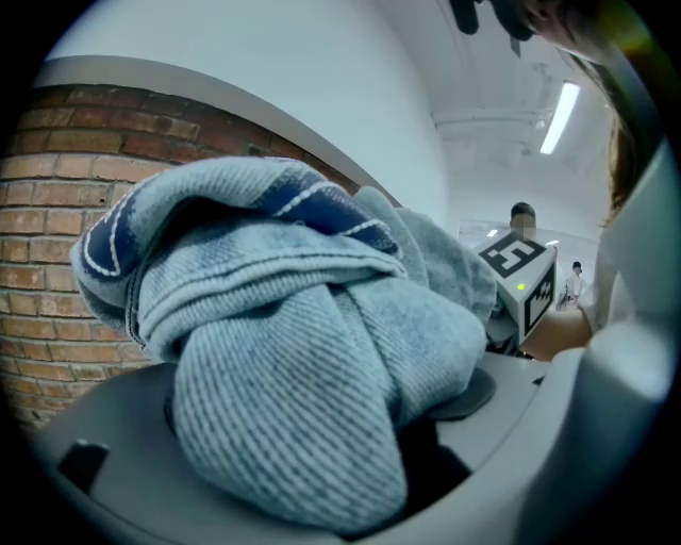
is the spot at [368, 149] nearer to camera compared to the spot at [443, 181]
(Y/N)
Y
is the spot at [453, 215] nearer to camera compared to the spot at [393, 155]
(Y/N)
N
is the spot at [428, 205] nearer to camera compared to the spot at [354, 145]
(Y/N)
N
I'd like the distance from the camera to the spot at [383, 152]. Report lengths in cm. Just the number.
56.3
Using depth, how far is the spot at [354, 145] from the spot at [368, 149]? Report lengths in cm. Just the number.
8.7
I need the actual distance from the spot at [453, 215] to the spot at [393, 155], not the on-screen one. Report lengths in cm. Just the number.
289.9
